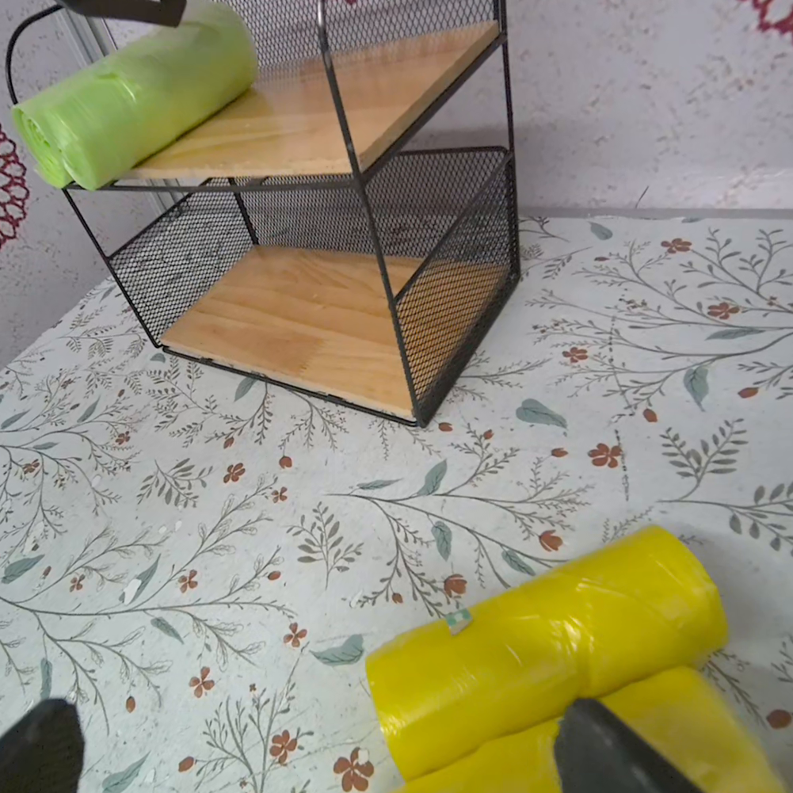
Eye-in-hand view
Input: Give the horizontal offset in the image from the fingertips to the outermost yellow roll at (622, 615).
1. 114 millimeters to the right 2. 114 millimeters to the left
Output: 1.
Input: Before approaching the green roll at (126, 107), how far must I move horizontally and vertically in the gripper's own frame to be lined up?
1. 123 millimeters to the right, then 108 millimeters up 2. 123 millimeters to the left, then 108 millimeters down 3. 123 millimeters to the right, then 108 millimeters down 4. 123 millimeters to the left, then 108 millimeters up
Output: 4.
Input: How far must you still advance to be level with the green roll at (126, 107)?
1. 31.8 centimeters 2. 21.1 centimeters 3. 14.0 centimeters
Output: 1.
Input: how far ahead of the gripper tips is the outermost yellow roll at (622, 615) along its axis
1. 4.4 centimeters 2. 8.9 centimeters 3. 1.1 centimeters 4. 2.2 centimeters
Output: 2.
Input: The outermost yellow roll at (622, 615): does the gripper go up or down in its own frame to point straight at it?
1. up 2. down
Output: 2.
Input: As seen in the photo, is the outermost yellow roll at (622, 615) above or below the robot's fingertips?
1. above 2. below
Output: 1.
